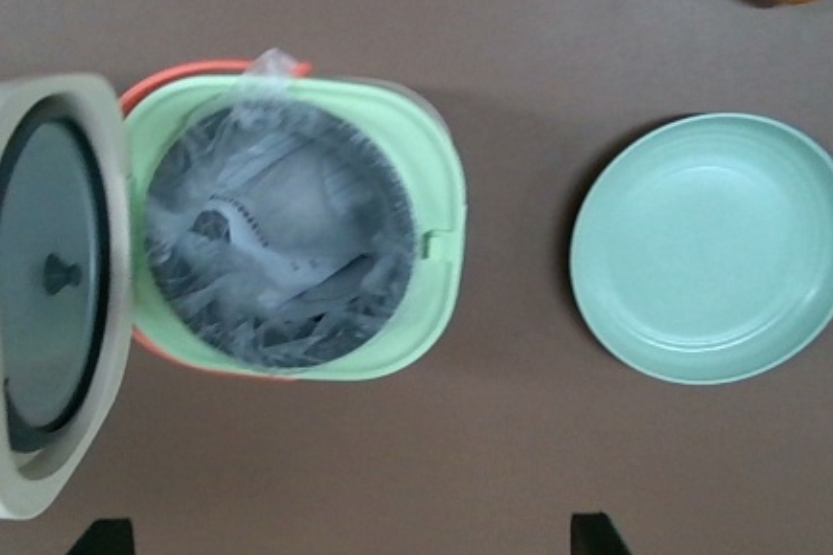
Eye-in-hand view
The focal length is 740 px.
In this picture, the cooker located at 431,196 is left of the gripper or right? Reply in plain English.
Relative to the end effector, the cooker located at 431,196 falls on the right.
Is the cooker located at 431,196 beyond where the jaws end up after a 10 centimetres advance along their pointing direction? Reply YES or NO.
YES.
Determine, in the wrist camera frame, whether the TCP must shift up or down to point straight at the cooker located at 431,196. Reply in plain English.
To be aimed dead at the cooker located at 431,196, I should move in my camera view up.
